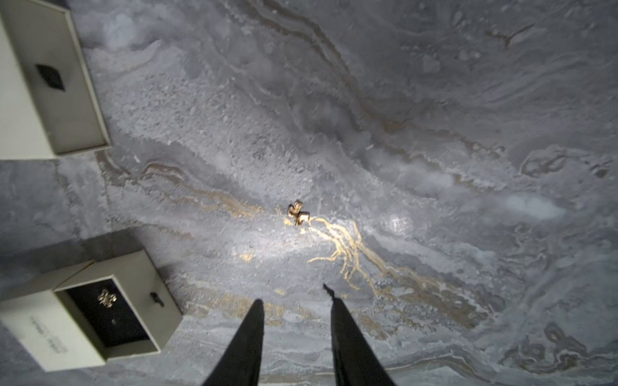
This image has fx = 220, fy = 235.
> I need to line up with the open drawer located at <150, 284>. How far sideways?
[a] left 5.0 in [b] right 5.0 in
[a]
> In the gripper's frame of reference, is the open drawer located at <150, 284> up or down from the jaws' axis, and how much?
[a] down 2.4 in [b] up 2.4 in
[a]
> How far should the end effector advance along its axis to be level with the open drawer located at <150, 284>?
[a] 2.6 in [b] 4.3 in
[a]
